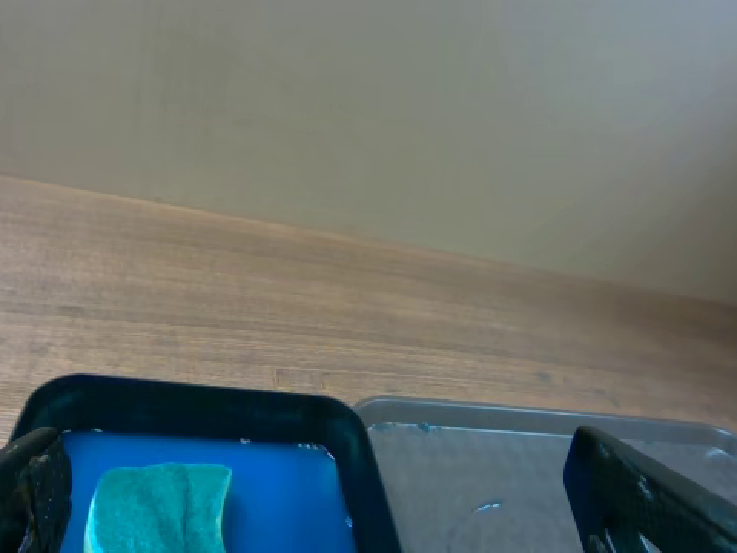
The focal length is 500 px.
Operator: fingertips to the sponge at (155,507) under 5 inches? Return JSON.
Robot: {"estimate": false}
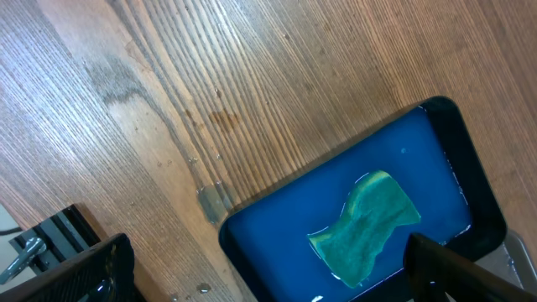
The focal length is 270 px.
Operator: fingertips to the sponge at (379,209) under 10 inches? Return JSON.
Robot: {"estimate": true}
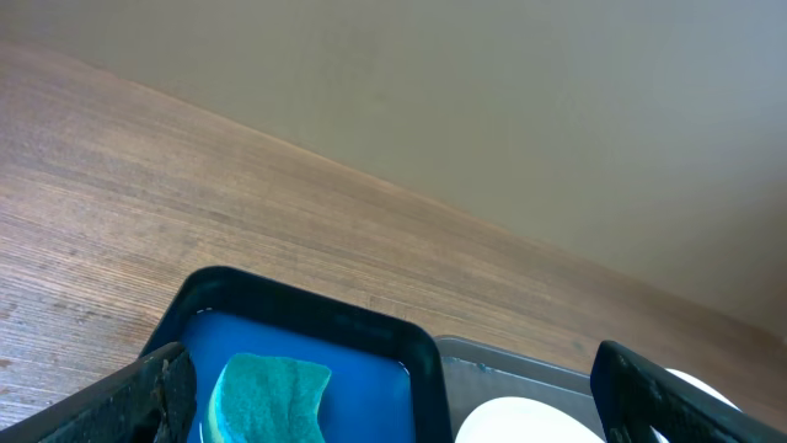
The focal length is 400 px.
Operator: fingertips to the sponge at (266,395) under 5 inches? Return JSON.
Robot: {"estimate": false}
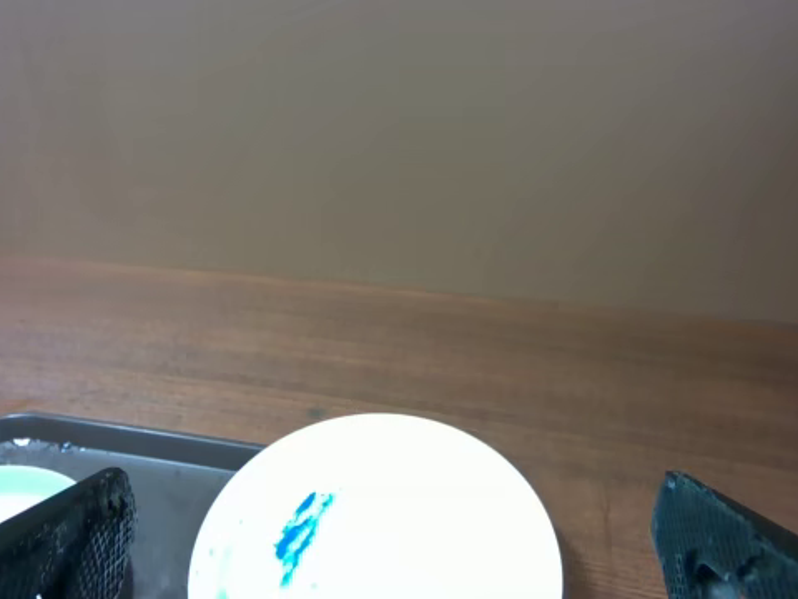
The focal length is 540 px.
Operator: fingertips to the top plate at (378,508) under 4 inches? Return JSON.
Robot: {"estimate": false}
